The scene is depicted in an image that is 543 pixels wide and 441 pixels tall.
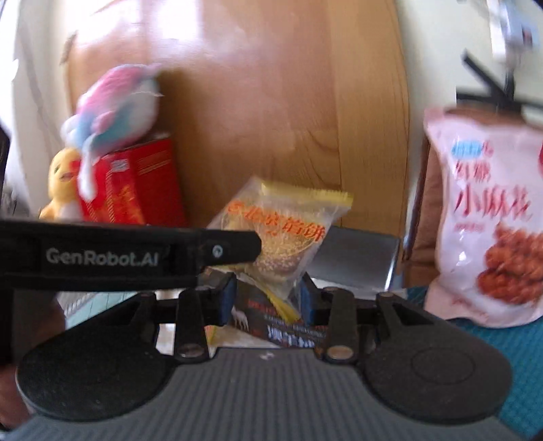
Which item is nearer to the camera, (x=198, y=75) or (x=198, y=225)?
(x=198, y=75)

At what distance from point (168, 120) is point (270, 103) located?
19.7 centimetres

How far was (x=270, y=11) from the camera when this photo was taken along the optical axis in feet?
0.884

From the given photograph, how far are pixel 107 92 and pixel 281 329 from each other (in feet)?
1.236

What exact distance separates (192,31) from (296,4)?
0.177 m

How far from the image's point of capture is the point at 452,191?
0.721 feet

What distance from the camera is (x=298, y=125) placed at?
12.83 inches

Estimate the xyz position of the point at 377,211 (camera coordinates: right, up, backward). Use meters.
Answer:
(0.165, 0.009, -0.344)

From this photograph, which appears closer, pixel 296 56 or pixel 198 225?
pixel 296 56

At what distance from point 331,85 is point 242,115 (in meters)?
0.138

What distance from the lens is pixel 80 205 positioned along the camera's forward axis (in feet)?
1.419

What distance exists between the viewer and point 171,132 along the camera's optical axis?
412 millimetres

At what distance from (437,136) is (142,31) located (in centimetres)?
53.0

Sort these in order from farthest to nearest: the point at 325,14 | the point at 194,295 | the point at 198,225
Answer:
the point at 198,225 → the point at 325,14 → the point at 194,295

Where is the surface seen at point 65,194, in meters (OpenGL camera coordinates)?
(-0.428, 0.049, -0.419)

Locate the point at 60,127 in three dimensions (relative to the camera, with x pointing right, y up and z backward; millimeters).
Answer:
(-643, 283, -563)

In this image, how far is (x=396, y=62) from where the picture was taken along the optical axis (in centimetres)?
23.6

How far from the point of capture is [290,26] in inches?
10.60

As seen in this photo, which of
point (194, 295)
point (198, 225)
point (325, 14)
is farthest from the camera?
point (198, 225)

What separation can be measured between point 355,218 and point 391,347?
0.330 metres

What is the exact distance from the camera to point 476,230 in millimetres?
195

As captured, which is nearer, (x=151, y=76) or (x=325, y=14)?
(x=325, y=14)

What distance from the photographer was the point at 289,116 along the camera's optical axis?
1.064 ft
